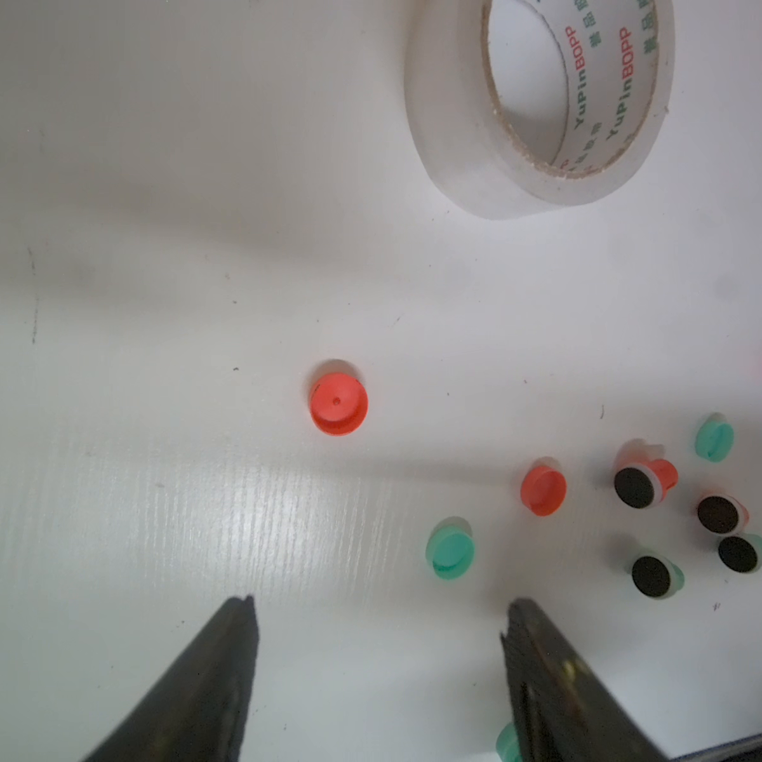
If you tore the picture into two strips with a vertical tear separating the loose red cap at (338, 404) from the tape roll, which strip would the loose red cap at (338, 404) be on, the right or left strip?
left
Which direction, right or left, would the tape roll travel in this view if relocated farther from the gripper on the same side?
right
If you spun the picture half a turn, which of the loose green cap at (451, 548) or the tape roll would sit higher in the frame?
the loose green cap
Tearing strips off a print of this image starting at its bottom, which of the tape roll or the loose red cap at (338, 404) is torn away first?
the loose red cap
